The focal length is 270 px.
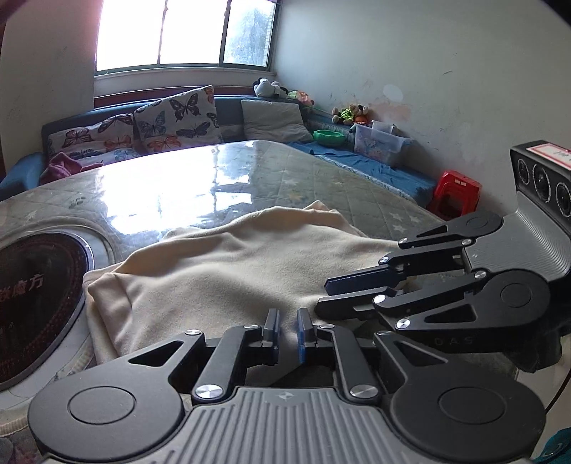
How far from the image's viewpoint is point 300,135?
203.2cm

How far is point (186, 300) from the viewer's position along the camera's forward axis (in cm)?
15.6

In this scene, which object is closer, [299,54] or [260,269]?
[260,269]

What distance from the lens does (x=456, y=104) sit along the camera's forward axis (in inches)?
56.02

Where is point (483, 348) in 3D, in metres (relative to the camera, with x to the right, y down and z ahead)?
(0.096, 0.048, 0.097)

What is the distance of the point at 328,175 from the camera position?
486mm

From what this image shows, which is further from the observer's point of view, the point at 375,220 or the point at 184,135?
the point at 184,135

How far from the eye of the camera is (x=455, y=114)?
1.463 meters

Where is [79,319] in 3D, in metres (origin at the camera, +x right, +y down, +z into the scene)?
(-0.168, 0.055, 0.161)

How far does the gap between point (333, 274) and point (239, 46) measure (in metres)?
3.139

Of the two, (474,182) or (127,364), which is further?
(474,182)

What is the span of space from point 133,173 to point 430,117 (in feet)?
6.687

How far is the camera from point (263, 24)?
87.66 inches

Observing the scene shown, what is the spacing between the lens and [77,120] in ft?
3.671

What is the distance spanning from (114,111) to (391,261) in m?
1.872

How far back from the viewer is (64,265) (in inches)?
8.00

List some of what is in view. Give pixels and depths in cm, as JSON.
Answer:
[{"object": "cream garment", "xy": [221, 271], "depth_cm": 17.8}]

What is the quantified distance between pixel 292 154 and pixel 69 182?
0.483 metres
